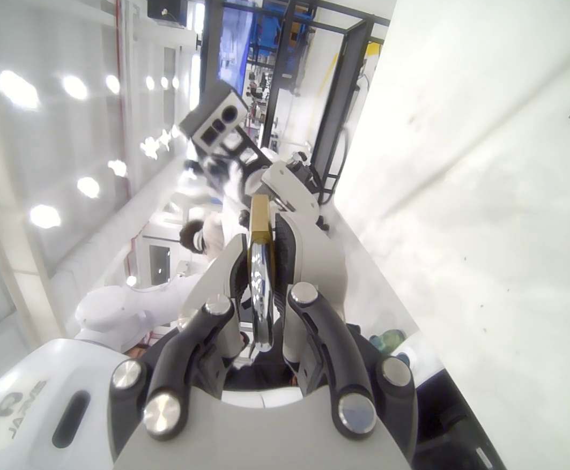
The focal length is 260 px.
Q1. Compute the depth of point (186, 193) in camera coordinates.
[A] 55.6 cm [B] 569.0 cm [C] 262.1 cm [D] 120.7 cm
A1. [B]

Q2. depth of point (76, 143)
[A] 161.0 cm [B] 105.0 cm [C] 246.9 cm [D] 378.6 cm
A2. [D]

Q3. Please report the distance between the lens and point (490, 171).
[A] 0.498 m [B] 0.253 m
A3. [B]

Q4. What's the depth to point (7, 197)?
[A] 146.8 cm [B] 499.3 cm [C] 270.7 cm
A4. [C]

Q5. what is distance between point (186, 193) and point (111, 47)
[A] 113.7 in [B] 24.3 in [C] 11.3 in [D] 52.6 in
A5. [A]

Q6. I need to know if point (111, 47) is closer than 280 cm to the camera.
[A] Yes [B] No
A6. [B]

